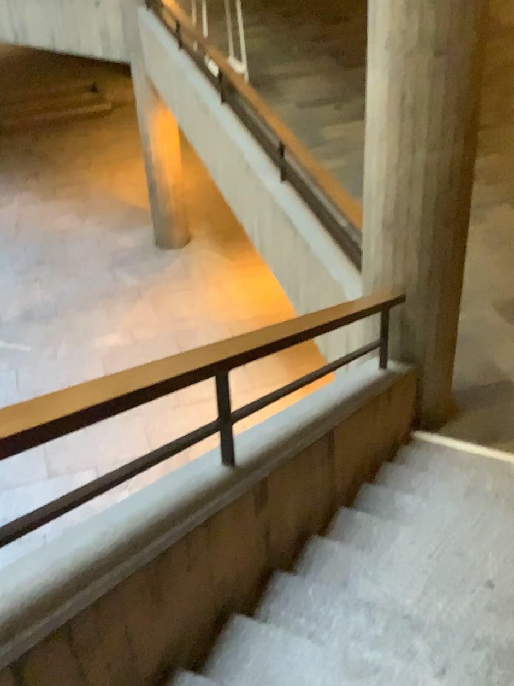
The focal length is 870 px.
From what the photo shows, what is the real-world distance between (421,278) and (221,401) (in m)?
2.06

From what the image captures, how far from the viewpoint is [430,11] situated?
368cm

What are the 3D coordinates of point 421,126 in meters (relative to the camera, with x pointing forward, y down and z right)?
(3.98, -0.99, 0.75)

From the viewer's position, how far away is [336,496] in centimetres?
357

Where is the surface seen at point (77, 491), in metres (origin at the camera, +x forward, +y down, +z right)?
(2.14, 0.37, -0.44)

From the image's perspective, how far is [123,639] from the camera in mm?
2060

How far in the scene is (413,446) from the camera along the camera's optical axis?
4.68 metres

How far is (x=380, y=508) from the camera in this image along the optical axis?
374cm

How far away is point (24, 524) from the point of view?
70.6 inches

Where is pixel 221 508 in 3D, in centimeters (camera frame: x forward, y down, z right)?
(250, 47, -10)

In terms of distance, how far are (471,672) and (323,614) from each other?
1.56 feet

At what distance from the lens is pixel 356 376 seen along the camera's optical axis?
3847mm

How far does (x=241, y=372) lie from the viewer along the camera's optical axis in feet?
9.06

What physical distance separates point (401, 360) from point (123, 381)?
2717 mm

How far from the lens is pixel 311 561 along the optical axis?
3.12 m
